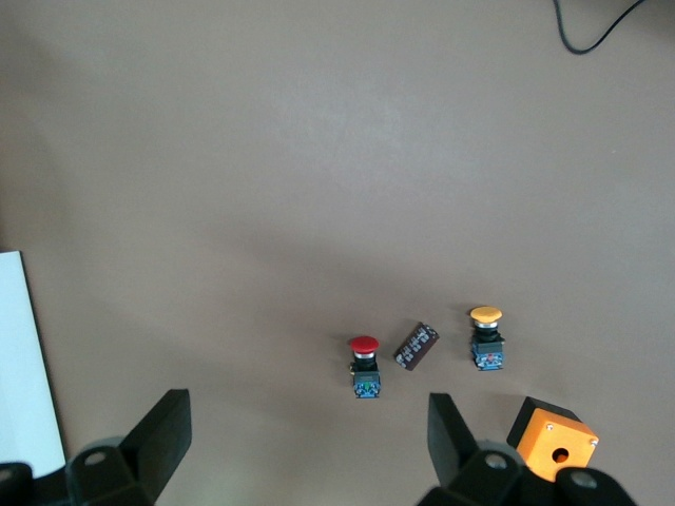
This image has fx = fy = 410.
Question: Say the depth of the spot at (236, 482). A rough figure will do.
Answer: 61 cm

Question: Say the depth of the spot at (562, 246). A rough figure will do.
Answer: 53 cm

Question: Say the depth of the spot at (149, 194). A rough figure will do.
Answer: 55 cm

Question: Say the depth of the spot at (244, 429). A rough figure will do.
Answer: 60 cm

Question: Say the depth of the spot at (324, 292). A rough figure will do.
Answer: 56 cm

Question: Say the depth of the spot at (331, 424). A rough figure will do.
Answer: 59 cm

